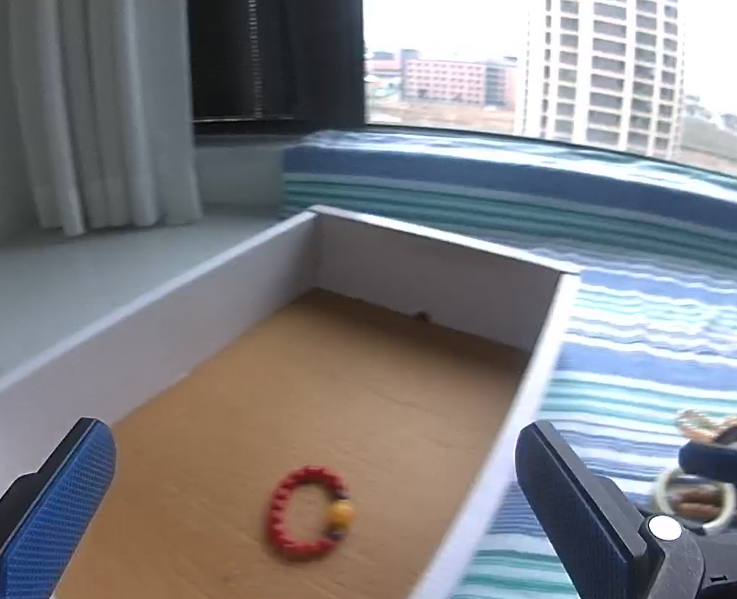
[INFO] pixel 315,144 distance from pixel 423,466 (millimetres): 552
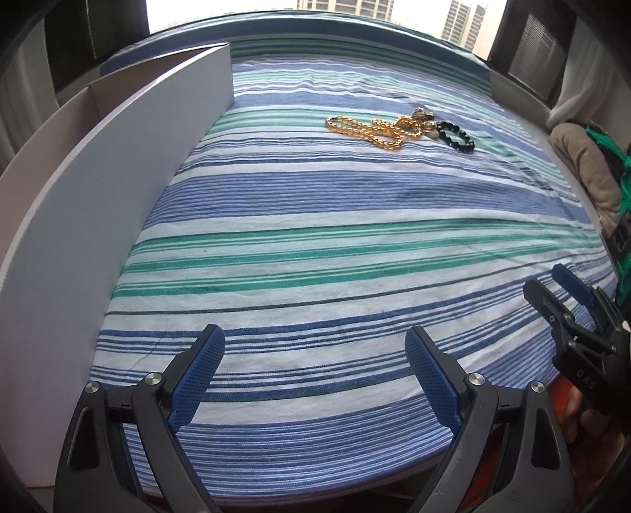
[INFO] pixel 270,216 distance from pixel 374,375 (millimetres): 134
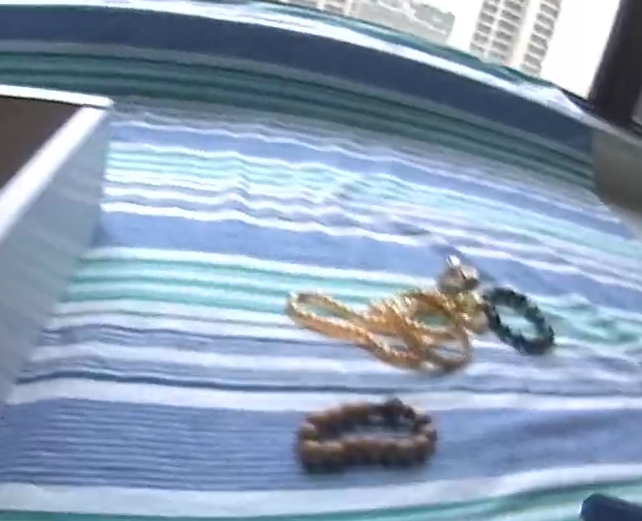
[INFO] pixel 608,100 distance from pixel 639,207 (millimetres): 217
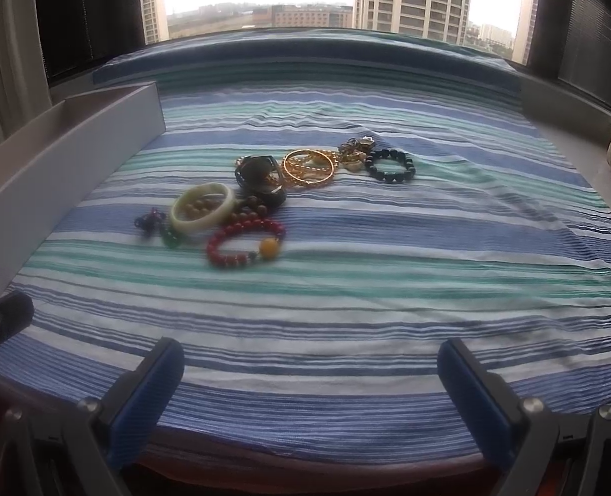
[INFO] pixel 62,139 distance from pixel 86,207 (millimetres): 103
